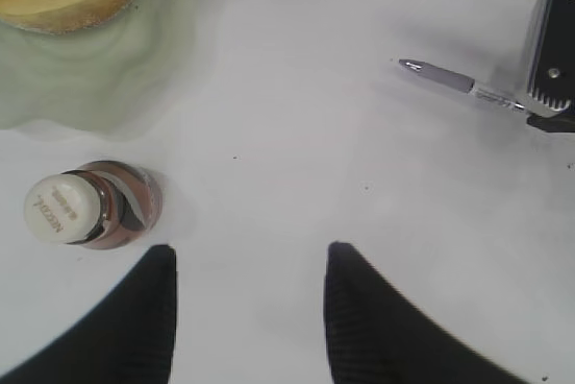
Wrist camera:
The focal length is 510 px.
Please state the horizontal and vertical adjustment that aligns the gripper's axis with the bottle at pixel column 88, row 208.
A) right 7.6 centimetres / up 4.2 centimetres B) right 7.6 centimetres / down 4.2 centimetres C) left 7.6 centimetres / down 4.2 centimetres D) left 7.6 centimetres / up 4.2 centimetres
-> C
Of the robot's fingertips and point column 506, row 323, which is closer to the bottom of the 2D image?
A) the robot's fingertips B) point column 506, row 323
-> B
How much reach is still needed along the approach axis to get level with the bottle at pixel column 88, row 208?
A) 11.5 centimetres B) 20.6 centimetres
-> A
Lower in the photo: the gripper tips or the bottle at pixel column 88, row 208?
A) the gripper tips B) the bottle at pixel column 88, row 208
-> A
